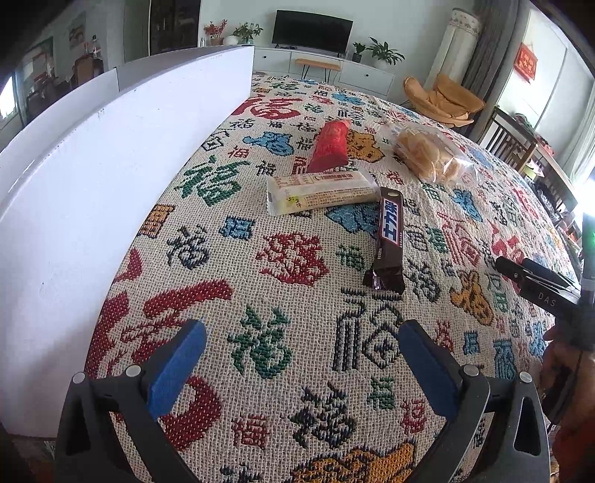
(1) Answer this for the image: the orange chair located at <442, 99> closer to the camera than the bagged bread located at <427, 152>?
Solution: no
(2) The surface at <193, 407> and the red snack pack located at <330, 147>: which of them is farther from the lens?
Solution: The more distant is the red snack pack located at <330, 147>.
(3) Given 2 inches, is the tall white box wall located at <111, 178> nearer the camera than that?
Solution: no
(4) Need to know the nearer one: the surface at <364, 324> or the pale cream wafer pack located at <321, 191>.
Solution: Should be the surface at <364, 324>.
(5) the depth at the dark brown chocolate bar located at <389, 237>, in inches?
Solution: Roughly 6.3 inches from the viewpoint.
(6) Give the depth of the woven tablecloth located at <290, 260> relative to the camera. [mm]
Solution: It's roughly 157 millimetres from the lens.
